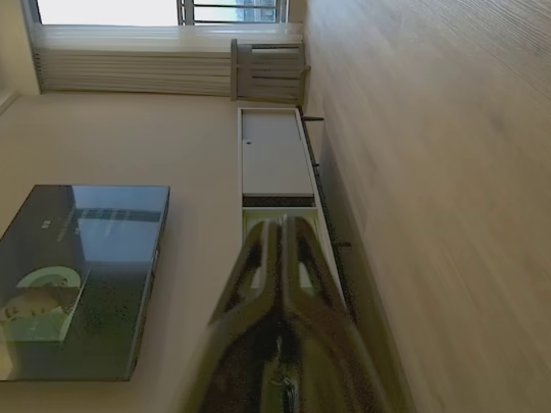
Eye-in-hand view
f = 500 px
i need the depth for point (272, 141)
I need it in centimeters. 255.2 cm.
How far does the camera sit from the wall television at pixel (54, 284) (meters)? 2.158 m.
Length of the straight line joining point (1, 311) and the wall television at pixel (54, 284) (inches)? 8.5 in.
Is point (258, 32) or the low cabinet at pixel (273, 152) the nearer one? The low cabinet at pixel (273, 152).
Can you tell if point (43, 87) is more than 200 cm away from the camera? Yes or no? Yes.
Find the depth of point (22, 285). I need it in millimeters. 2160 mm.
